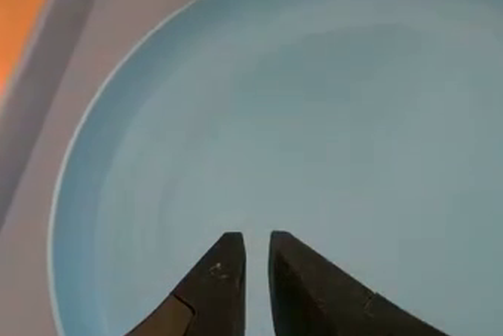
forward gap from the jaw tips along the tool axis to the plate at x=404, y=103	12.1 centimetres
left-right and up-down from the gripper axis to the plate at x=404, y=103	right by 7.7 centimetres, up by 1.3 centimetres
